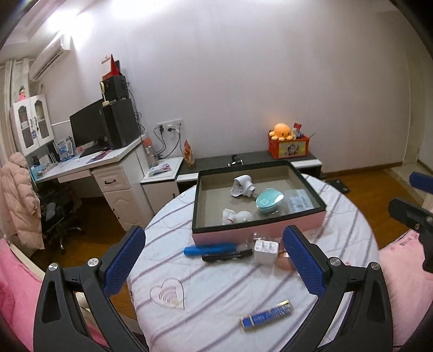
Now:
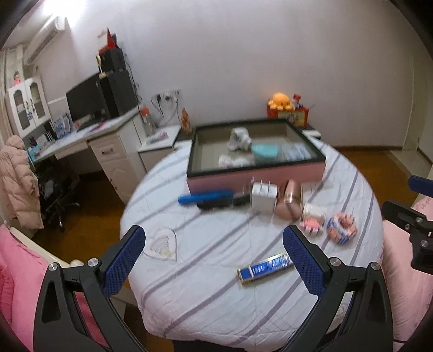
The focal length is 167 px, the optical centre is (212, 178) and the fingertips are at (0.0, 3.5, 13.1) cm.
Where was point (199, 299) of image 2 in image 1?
[205, 342]
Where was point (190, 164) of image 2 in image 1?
[194, 217]
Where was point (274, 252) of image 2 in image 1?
[273, 303]
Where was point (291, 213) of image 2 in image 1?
[291, 265]
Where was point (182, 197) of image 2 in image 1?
[188, 249]
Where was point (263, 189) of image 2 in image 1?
[265, 246]
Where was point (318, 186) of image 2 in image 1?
[318, 233]
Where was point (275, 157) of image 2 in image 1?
[277, 207]
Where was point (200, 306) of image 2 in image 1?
[206, 347]
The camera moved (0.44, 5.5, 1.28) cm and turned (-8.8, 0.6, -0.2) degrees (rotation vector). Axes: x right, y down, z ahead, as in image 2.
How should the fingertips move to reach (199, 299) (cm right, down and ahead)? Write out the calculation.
Match in image 1: (205, 342)
Lens distortion: too large to triangulate
Estimated depth ≈ 17.0 cm
Right of the camera ≈ -1.7 cm
Down from the camera ≈ 15.3 cm
Offset = (right, down, depth) - fingertips = (-1.7, 15.3, 17.0) - (0.0, 3.5, 13.1) = (-1.7, 11.8, 3.9) cm
Between the fingers? no
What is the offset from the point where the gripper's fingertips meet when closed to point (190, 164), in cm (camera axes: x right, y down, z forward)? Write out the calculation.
Match in image 1: (194, 217)
Lens distortion: small
Corrected for the turn = (194, 217) rotated by (8.8, -0.6, 0.2) degrees = (193, 191)
Shift in y = 191 - 164 = 27 px
Pixels from centre = 191 - 178 = 13 px
Depth = (focal length · move down - pixels from centre · move ahead) / shift = (167 · 5.5 - 13 · 1.28) / 27 = (918.5 - 16.64) / 27 = 901.86 / 27 = 33.4 cm
Right of the camera = (x - centre x) · depth / focal length = (190 - 212) · 33.4 / 167 = -4.4 cm
Down from the camera = (y - centre y) · depth / focal length = (164 - 178) · 33.4 / 167 = -2.8 cm
Offset = (right, down, depth) - fingertips = (-4.4, -2.8, 33.4) - (0.0, 3.5, 13.1) = (-4.4, -6.3, 20.3) cm
Between the fingers? no
